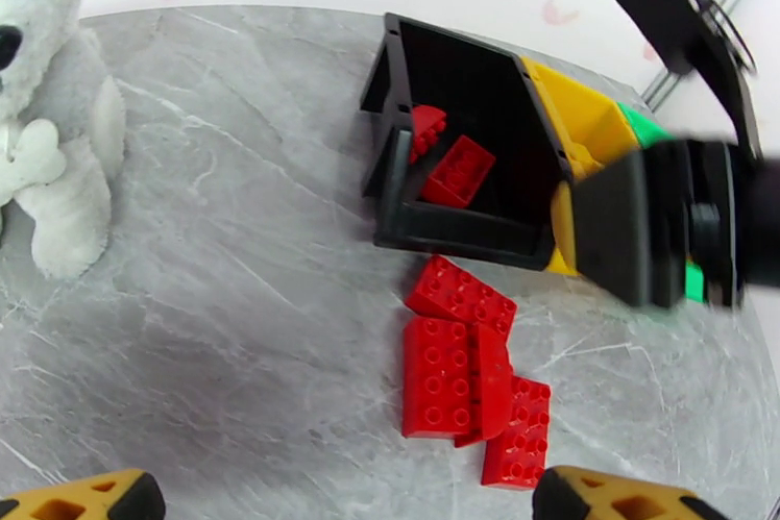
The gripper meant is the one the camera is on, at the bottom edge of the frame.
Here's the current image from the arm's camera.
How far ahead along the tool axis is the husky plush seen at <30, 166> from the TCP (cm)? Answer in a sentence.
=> The axial distance from the jaws to the husky plush seen at <30, 166> is 10.3 cm.
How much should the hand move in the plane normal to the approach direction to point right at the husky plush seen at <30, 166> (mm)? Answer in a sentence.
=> The sideways and vertical offset from the gripper's axis to the husky plush seen at <30, 166> is 148 mm to the left and 61 mm up.
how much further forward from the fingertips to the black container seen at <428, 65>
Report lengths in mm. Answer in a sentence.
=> Counting only the direction the gripper points, the black container seen at <428, 65> is ahead of the jaw tips by 303 mm.
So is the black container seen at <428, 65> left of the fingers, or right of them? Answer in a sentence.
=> Measured against the claw, the black container seen at <428, 65> lies right.
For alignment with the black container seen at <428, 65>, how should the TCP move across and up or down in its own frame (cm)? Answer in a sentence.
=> The sideways and vertical offset from the gripper's axis to the black container seen at <428, 65> is 6.2 cm to the right and 9.4 cm up.
